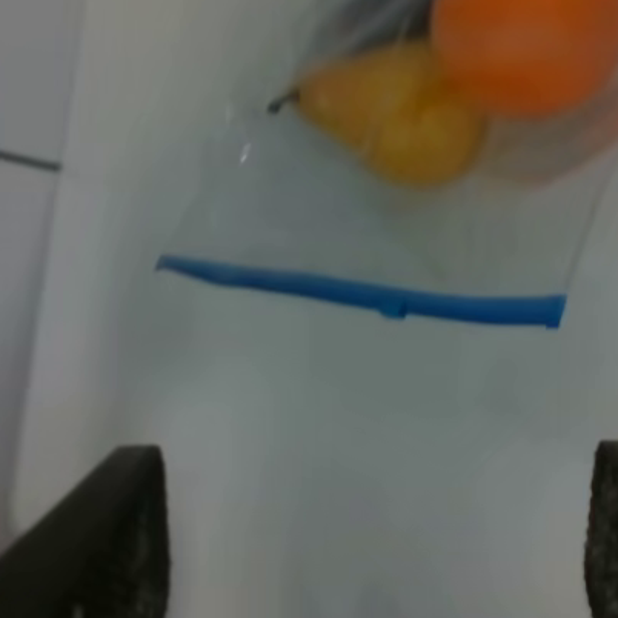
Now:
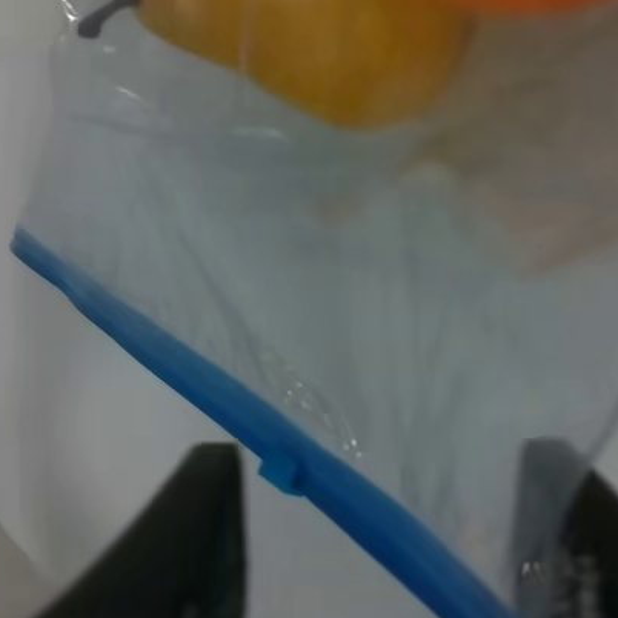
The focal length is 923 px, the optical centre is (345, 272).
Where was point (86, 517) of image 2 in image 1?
hidden
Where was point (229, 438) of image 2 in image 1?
[275, 425]
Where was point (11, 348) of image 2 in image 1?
[78, 399]
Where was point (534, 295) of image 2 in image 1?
[499, 286]
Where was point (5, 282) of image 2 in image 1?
[79, 347]
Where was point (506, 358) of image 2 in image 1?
[481, 327]
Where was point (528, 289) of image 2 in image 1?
[496, 283]
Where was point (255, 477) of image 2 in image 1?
[295, 448]
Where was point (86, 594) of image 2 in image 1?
on the gripper
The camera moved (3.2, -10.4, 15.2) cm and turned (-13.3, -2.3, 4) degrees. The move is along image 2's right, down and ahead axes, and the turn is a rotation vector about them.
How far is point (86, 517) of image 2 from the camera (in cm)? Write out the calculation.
Same point in image 1: hidden, so can't triangulate
Estimated depth ≈ 49.5 cm
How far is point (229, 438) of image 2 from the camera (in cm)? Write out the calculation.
Same point in image 1: (275, 425)
Lens distortion: small
Without the rotation = (275, 425) rotated by (13.3, 2.3, -4) degrees = (316, 212)
Shift in y = 212 - 438 = -226 px
Pixels from centre = 212 - 272 = -60 px
Depth = (focal length × move down - pixels from centre × move ahead) / shift = (923 × (-10.4) - (-60) × 15.2) / (-226) = (-9599.2 - (-912)) / (-226) = -8687.2 / (-226) = 38.4 cm
